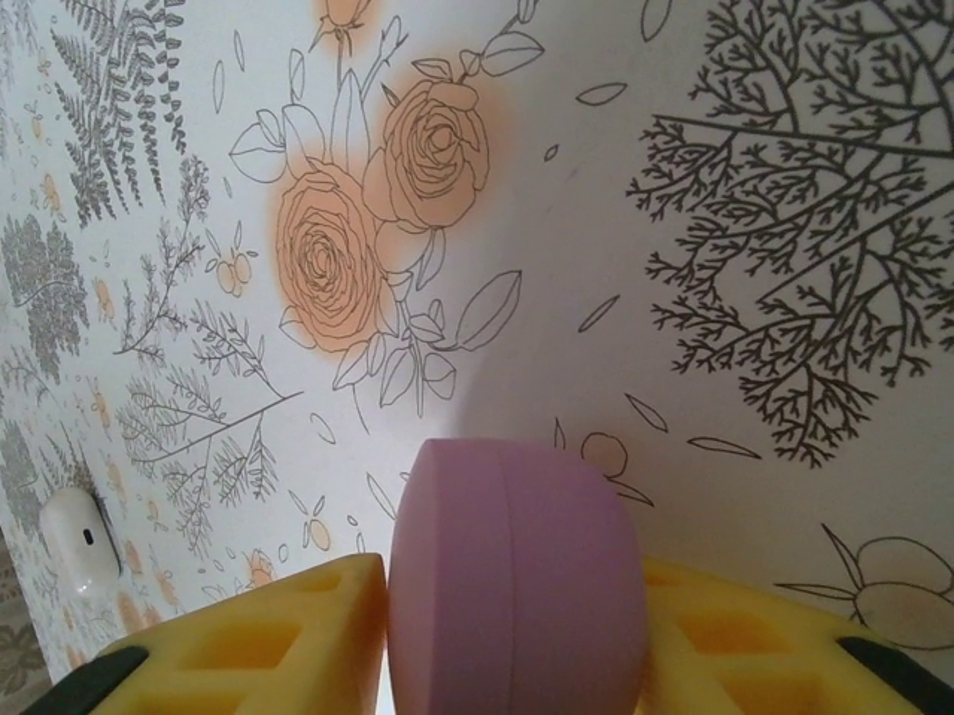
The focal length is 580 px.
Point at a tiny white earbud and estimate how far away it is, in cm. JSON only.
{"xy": [78, 544], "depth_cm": 29.1}
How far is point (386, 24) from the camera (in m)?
0.107
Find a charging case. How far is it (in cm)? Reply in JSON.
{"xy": [515, 581], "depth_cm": 6.5}
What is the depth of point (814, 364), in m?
0.073
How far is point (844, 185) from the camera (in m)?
0.067
